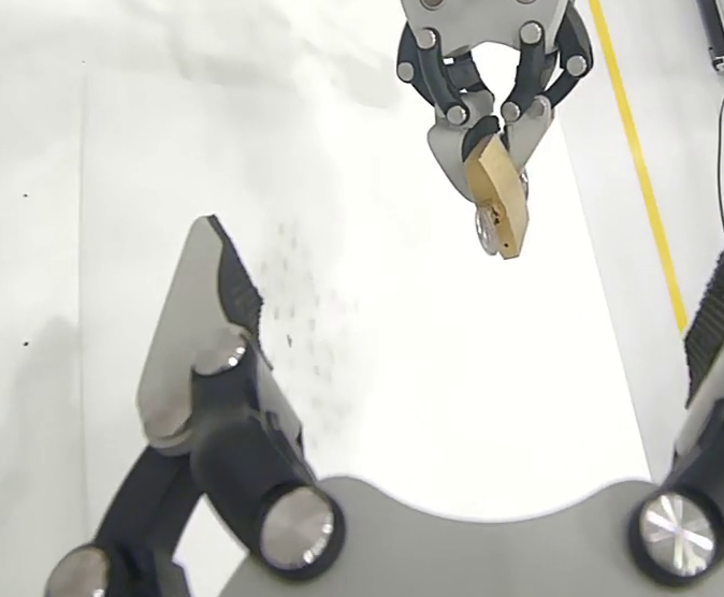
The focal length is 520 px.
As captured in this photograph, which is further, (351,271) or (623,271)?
(623,271)

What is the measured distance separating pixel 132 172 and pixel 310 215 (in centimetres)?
11.1

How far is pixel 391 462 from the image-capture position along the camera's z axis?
1.284 ft

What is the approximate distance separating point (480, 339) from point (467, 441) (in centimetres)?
8.0

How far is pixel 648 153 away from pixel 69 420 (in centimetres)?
215.2

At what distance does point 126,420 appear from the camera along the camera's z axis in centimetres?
31.3

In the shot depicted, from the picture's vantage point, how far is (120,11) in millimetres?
307

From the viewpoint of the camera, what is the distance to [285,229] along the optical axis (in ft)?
1.165

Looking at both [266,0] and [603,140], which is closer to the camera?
[266,0]

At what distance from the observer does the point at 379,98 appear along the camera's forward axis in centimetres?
39.6

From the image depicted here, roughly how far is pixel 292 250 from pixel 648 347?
1.774 m

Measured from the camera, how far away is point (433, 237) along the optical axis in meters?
0.418

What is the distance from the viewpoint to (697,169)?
208.9cm

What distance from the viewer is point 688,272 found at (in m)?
1.952

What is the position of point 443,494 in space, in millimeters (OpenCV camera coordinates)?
(63, 145, 413)

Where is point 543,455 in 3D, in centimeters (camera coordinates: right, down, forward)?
(16.2, 14.1, 47.0)

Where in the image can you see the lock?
(501,202)
